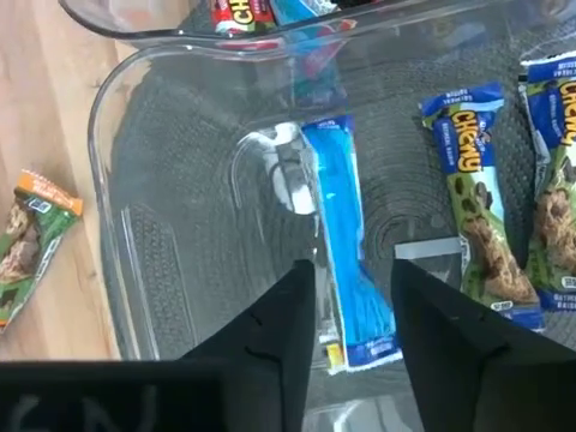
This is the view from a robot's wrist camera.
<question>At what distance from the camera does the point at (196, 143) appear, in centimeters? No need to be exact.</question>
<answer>approx. 24 centimeters</answer>
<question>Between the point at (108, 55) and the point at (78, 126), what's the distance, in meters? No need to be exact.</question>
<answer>approx. 0.05 meters</answer>
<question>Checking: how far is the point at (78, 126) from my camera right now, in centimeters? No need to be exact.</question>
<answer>approx. 25 centimeters</answer>
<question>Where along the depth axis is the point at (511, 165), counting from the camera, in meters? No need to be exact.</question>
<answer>approx. 0.20 meters</answer>
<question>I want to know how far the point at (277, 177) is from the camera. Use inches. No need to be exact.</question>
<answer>approx. 9 inches</answer>
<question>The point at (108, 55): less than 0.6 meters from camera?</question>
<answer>yes</answer>
